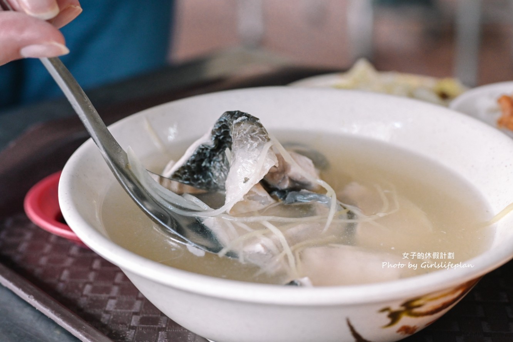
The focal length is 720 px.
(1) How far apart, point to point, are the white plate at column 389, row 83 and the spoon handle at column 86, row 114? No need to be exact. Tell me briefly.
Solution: Somewhere around 26 cm.
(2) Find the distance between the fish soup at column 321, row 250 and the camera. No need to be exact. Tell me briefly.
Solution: Depth: 28 cm.
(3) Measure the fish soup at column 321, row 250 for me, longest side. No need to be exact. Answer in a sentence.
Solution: I'd guess 16 cm.
